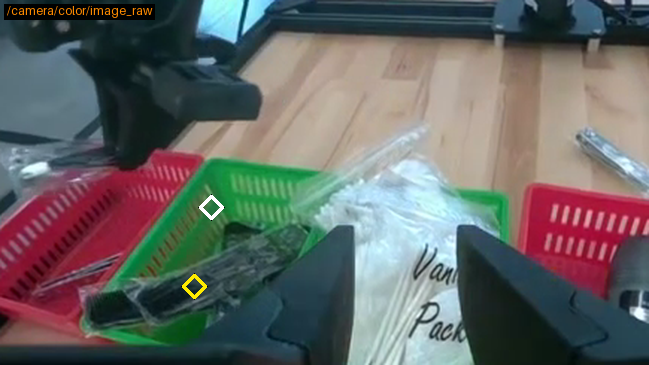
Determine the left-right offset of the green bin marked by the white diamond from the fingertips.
Left: 13 cm.
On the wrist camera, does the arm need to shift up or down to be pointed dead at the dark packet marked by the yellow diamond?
Down.
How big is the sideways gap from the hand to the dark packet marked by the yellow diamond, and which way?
Left: 12 cm.
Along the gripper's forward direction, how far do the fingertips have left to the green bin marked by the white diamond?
24 cm.
